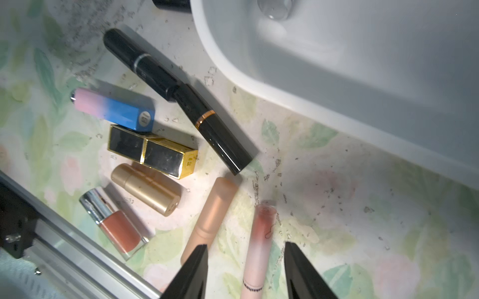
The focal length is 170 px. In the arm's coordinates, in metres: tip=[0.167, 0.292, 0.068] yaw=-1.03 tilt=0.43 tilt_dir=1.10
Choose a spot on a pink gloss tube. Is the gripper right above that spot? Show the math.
Pink gloss tube: pixel (259, 240)
Going straight down, the gripper lands at: (255, 215)
Gap right in the picture ≈ 0.004 m
Gap up in the picture ≈ -0.019 m
Picture right, in the arm's axes = (cos(yaw), sin(yaw)) = (cos(-1.03), sin(-1.03)) = (0.515, -0.857)
Picture up, in the arm's axes = (-sin(yaw), cos(yaw)) = (0.857, 0.515)
Move = gap right × picture right + gap up × picture up = 0.004 × (0.515, -0.857) + (-0.019) × (0.857, 0.515) = (-0.014, -0.013) m
Goal = tip + move = (0.167, 0.292) + (-0.014, -0.013) = (0.153, 0.279) m
Length of the move = √((-0.014)² + (-0.013)²) = 0.019 m
Lined up (within 0.02 m)? 0.019 < 0.02, so yes
